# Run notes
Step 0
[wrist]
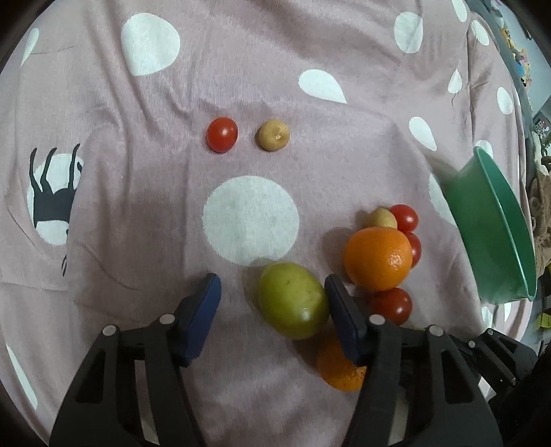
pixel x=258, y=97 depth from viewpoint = 16.1 cm.
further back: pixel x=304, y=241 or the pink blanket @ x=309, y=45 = The pink blanket @ x=309, y=45.
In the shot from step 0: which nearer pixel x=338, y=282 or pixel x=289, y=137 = Pixel x=338, y=282.
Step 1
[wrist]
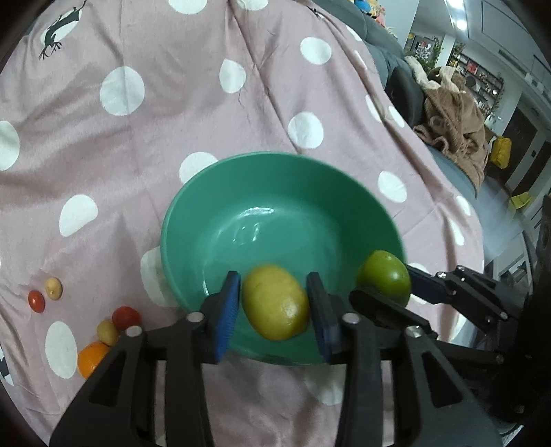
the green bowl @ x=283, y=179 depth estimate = 24.5 cm.
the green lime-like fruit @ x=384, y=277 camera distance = 11.1 cm.
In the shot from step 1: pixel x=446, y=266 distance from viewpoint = 27.2 cm.
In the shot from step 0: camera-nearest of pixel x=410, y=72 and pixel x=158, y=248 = Pixel x=158, y=248.
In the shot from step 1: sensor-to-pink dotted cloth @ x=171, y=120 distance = 26.9 cm.
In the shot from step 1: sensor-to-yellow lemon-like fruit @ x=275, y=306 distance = 9.1 cm.
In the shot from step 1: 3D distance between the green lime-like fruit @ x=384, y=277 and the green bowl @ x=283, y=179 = 16.9 cm.
